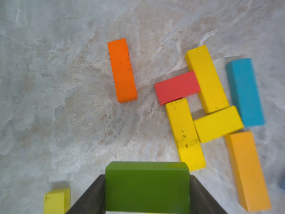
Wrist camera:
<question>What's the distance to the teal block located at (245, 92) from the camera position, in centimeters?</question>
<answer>16.2 centimeters</answer>
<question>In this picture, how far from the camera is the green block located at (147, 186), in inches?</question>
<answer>3.1 inches</answer>
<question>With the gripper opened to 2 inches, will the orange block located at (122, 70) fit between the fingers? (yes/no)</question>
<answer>Yes</answer>
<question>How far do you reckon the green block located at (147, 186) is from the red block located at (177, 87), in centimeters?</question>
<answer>12.0 centimeters</answer>
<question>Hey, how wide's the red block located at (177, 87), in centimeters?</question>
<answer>2.9 centimeters</answer>
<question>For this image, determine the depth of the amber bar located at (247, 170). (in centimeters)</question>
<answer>15.0 centimeters</answer>
